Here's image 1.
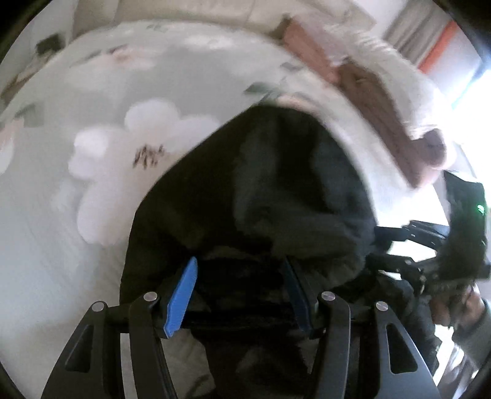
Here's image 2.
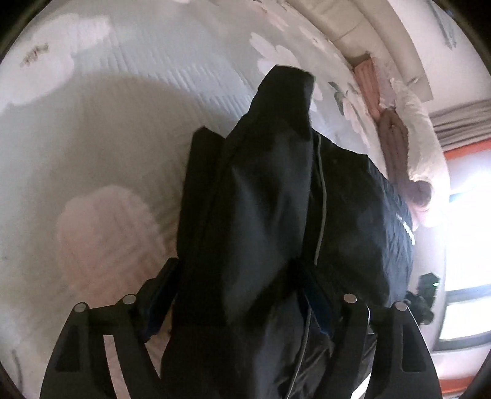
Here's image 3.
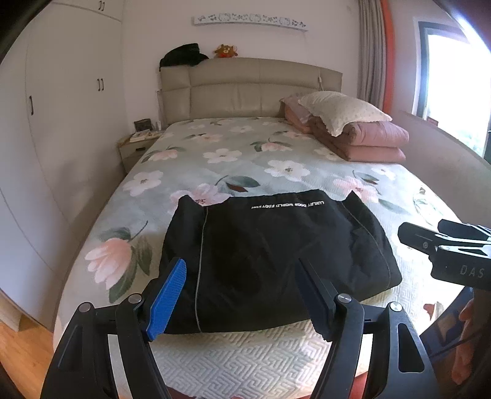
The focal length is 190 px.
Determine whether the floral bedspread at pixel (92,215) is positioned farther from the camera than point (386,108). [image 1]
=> no
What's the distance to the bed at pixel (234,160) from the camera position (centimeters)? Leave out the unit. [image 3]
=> 87.4
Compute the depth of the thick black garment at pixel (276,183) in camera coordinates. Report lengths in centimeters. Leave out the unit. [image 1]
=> 12.9
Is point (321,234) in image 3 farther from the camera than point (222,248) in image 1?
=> yes
